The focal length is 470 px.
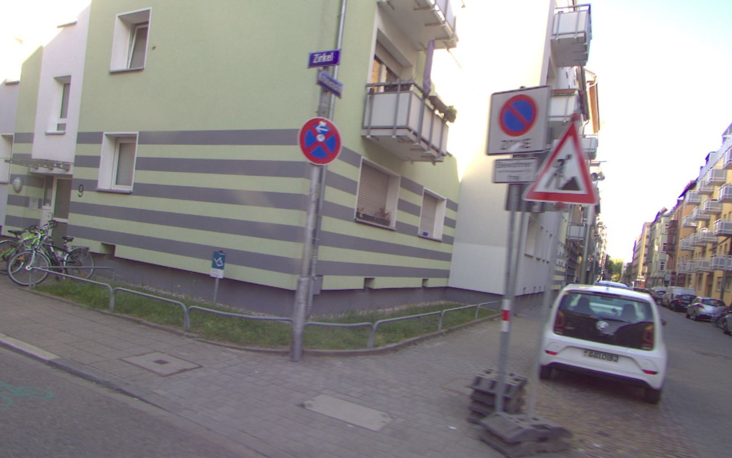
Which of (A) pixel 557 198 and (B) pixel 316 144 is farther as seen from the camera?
(B) pixel 316 144

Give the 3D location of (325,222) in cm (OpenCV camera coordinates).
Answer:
(-79, -12, 916)

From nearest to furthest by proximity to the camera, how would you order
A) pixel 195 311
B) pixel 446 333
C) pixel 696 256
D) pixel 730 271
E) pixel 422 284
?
pixel 195 311 < pixel 446 333 < pixel 422 284 < pixel 730 271 < pixel 696 256

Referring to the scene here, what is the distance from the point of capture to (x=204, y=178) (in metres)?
9.62

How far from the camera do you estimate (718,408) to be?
676 cm

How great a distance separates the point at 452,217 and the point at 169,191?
9.44m

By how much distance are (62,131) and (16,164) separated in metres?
1.44

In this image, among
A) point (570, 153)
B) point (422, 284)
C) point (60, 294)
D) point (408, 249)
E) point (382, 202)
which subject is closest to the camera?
point (570, 153)

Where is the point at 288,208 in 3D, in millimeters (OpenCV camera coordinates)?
(-1409, -357, 8510)

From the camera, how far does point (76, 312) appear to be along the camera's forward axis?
7400 mm

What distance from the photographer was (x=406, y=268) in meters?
12.9

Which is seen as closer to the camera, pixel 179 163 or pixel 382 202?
pixel 179 163

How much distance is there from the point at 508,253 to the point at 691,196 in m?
54.0

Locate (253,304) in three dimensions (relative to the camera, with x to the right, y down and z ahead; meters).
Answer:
(-2.18, 1.40, 8.93)

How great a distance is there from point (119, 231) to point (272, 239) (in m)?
4.48

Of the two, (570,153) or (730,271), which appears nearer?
(570,153)

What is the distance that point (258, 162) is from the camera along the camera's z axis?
893 centimetres

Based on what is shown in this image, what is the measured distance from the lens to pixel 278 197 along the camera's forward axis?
342 inches

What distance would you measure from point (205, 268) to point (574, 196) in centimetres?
734

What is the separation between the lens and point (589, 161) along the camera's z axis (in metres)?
4.13

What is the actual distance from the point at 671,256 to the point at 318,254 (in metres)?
83.2

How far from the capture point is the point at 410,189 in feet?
41.7

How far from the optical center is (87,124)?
11596 mm
